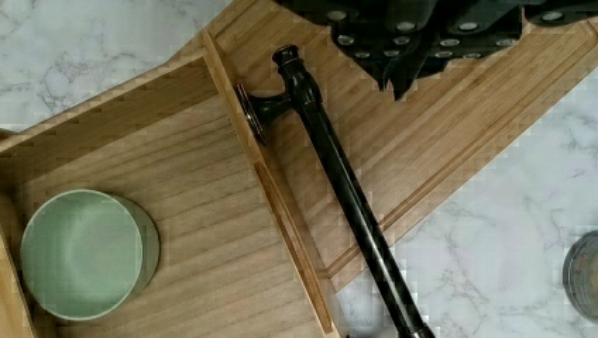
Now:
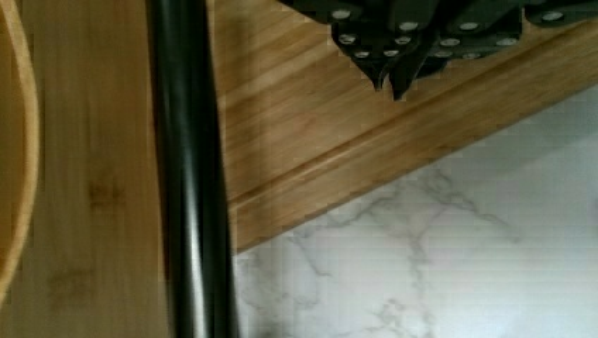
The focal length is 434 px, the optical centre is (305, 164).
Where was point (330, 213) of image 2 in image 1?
[405, 235]
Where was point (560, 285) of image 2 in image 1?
[518, 239]
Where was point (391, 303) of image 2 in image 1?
[446, 271]
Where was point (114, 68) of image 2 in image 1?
[287, 195]
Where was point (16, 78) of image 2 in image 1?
[283, 219]
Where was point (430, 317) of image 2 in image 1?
[466, 272]
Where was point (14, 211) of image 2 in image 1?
[309, 278]
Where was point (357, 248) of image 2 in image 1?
[421, 250]
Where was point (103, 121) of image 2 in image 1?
[298, 225]
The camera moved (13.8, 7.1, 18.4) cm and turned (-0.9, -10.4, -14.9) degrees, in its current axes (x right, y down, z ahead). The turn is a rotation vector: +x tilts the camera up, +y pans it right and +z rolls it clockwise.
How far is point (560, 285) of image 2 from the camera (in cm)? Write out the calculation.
Same point in image 1: (518, 239)
Lens distortion: small
Without the rotation = (518, 239) rotated by (0.9, 10.4, 14.9) degrees = (595, 309)
Disparity in x = 595 - 560 = 35 px
Pixels from centre = 595 - 305 = 290 px
Depth = (focal length * move right - pixels from centre * move ahead) / disparity = (434 * 13.8 - 290 * 18.4) / 35 = (5989.2 - 5336) / 35 = 653.2 / 35 = 18.7 cm
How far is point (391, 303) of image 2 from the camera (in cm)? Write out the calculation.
Same point in image 1: (446, 271)
Lens distortion: small
Without the rotation = (446, 271) rotated by (0.9, 10.4, 14.9) degrees = (503, 317)
Disparity in x = 503 - 391 = 112 px
Pixels from centre = 503 - 305 = 198 px
Depth = (focal length * move right - pixels from centre * move ahead) / disparity = (434 * 13.8 - 198 * 18.4) / 112 = (5989.2 - 3643.2) / 112 = 2346 / 112 = 20.9 cm
